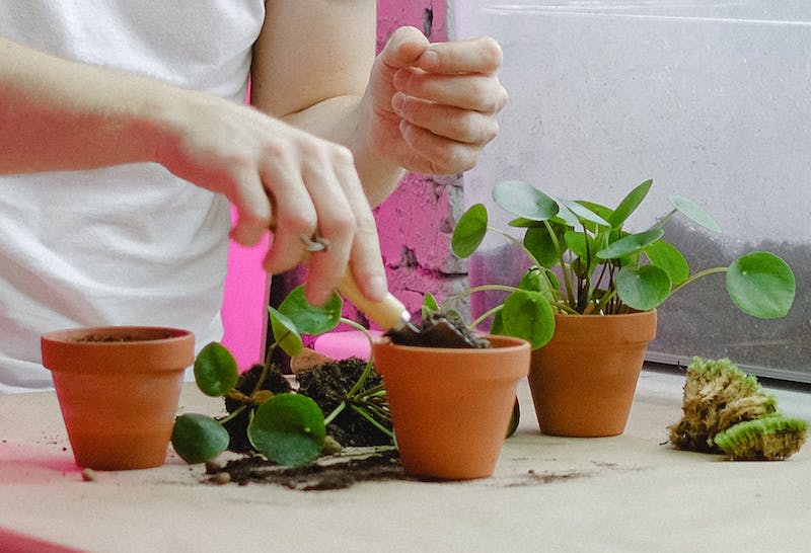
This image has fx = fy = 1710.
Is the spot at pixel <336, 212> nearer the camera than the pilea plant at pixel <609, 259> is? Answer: Yes
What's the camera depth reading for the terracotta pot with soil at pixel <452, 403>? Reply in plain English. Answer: Looking through the camera, the terracotta pot with soil at pixel <452, 403> is about 1.24 m away.
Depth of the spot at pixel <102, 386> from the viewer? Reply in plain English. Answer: Looking through the camera, the spot at pixel <102, 386> is about 1.26 m away.
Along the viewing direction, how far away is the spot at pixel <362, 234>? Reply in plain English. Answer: The camera depth at the spot at pixel <362, 234> is 1.20 m.
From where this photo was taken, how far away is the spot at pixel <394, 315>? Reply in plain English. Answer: Along the camera's viewing axis, the spot at pixel <394, 315> is 1.24 m out.
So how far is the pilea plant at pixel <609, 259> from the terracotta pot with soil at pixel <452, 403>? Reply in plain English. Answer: The distance of the pilea plant at pixel <609, 259> from the terracotta pot with soil at pixel <452, 403> is about 0.26 m.
